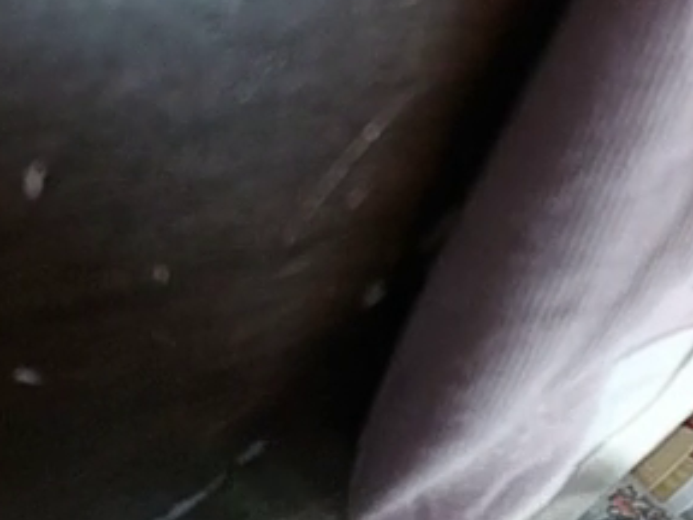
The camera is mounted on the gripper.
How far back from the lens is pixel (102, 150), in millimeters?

Approximately 34 mm

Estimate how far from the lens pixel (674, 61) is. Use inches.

Approximately 1.8 in

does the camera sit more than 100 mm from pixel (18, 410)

Nope

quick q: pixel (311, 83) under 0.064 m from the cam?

Yep

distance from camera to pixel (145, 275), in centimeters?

Approximately 4.2 cm

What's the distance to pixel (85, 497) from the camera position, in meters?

Approximately 0.059 m

